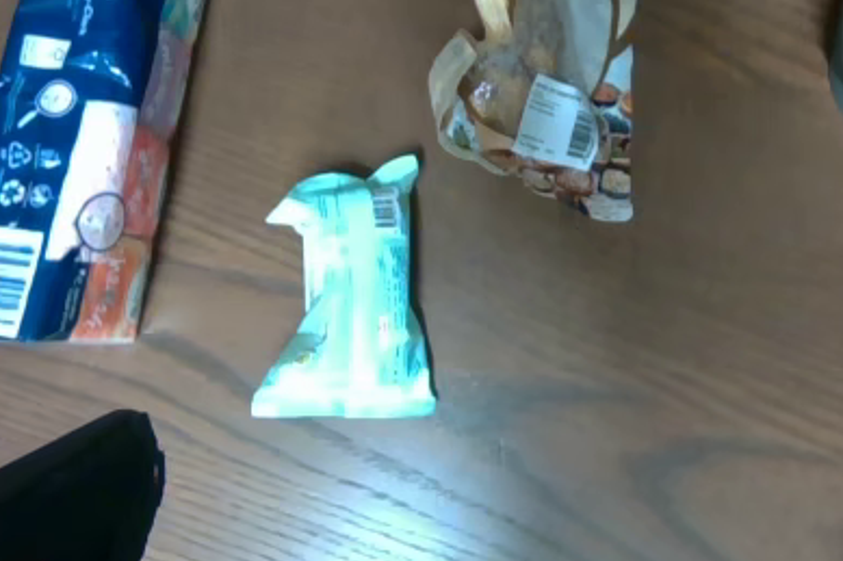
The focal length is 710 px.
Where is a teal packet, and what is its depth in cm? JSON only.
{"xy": [349, 373], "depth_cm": 33.1}
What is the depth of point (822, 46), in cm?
39.3
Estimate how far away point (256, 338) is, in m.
0.366
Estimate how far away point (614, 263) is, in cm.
37.2
